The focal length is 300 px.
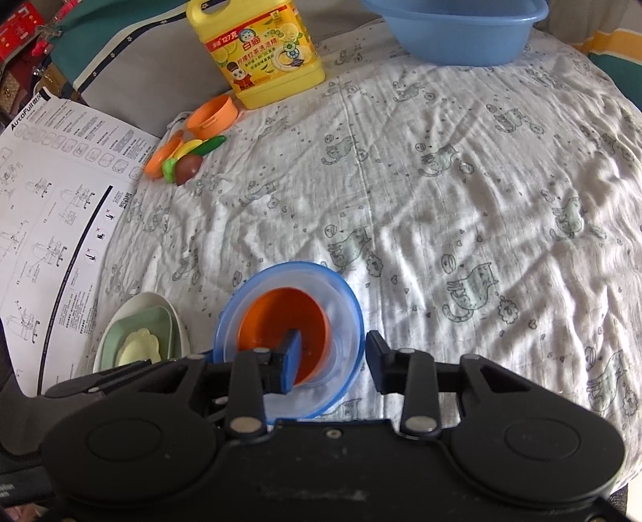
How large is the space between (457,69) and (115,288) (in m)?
0.58

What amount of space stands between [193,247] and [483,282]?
29.7cm

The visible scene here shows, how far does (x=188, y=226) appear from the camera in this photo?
1.090ft

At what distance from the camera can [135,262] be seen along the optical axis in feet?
1.19

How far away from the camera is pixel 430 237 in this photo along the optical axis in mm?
218

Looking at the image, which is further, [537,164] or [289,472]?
[537,164]

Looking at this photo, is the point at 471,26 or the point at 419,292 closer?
the point at 419,292

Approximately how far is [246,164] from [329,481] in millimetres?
369

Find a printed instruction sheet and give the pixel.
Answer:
(52, 192)

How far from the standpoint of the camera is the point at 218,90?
541 mm

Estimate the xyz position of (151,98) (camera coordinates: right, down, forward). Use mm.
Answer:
(-437, -402, 541)

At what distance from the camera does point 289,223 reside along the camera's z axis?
0.28 m

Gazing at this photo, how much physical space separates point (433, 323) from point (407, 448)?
0.15 metres

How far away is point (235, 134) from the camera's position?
1.332 ft

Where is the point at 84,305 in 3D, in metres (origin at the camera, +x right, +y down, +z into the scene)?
(-0.437, 0.071, 0.389)

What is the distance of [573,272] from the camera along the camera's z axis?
0.524 ft

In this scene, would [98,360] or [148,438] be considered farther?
[98,360]

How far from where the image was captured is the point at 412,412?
0.06 metres
